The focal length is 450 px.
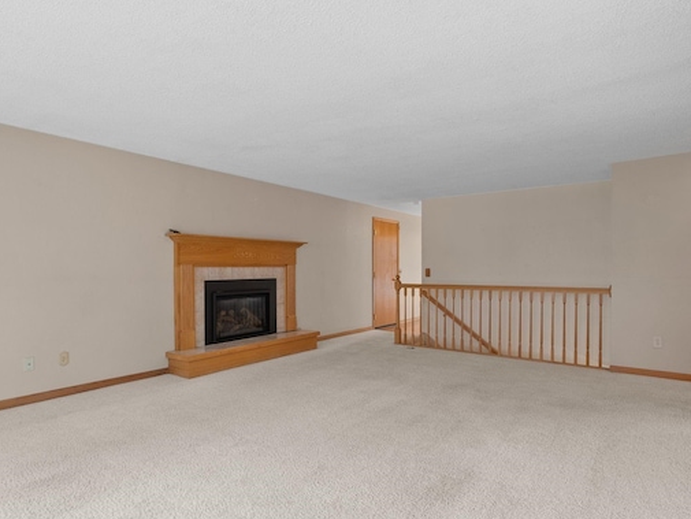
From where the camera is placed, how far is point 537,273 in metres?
5.97

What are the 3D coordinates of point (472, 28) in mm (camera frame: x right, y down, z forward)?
(574, -1036, 2035)

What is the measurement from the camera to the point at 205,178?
5.16 m

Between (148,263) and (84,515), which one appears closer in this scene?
(84,515)

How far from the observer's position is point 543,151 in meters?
4.12

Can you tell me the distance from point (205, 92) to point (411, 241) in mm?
6443

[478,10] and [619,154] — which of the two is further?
[619,154]

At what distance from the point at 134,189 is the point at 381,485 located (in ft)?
12.0

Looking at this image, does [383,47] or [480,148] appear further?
[480,148]

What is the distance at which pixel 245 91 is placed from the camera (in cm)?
285

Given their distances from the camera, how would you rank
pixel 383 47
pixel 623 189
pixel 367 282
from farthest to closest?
pixel 367 282, pixel 623 189, pixel 383 47

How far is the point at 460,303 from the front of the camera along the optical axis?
21.8 feet

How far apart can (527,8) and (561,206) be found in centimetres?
443

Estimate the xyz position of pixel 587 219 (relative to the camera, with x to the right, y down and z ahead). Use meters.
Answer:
(3.07, -0.50, 5.58)

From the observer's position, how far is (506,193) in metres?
6.25

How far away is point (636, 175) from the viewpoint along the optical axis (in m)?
4.40

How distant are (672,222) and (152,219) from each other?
16.7ft

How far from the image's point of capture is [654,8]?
6.07 feet

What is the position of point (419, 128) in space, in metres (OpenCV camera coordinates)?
(0.58, -1.01, 3.51)

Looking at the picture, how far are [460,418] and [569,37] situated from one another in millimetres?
2425

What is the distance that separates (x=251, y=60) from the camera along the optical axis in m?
2.43

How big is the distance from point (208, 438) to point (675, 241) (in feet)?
14.4

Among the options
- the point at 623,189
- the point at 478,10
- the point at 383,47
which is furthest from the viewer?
the point at 623,189
